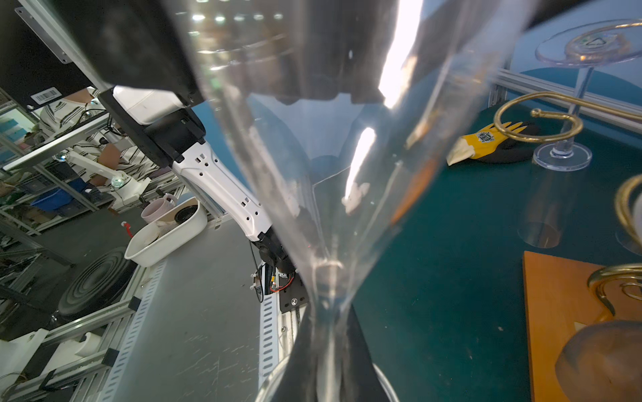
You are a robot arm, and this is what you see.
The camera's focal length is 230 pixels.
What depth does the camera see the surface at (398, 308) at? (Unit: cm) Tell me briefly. Estimated at 41.2 centimeters.
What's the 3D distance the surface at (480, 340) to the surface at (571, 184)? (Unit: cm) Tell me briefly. Around 24.4 centimeters, point to point.
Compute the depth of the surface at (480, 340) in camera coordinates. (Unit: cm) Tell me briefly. About 34.2 centimeters from the camera.
